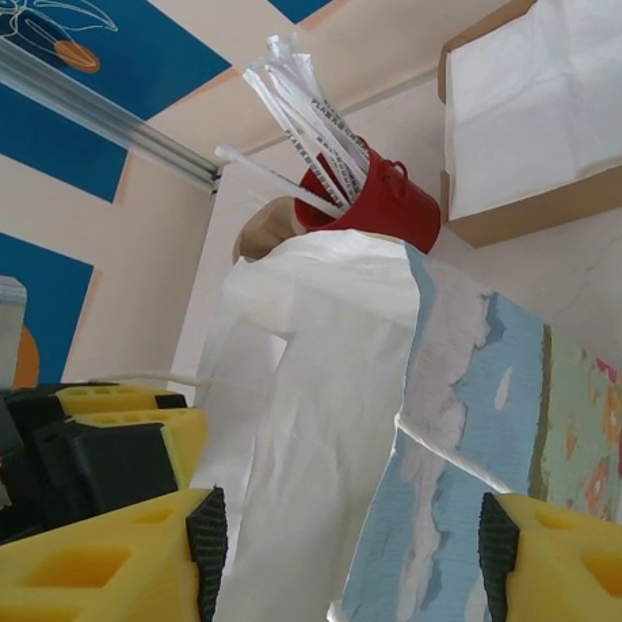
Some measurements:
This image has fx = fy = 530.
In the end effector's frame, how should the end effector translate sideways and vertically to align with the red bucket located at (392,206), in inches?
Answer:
The in-plane displacement from the gripper axis to the red bucket located at (392,206) amounts to 1.5 inches right and 2.0 inches down.
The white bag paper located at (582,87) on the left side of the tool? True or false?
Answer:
False.
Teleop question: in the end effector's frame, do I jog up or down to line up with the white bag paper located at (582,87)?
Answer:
In the gripper's own frame, pointing straight at the white bag paper located at (582,87) requires the gripper to move up.
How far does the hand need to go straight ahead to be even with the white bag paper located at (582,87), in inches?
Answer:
The white bag paper located at (582,87) lies ahead of the gripper tips, along the gripper axis, by 15.7 inches.
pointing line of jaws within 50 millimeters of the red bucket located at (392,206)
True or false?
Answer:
False.
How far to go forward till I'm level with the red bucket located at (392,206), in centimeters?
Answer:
For the fingertips to be even with the red bucket located at (392,206), the arm must advance 42.3 centimeters.
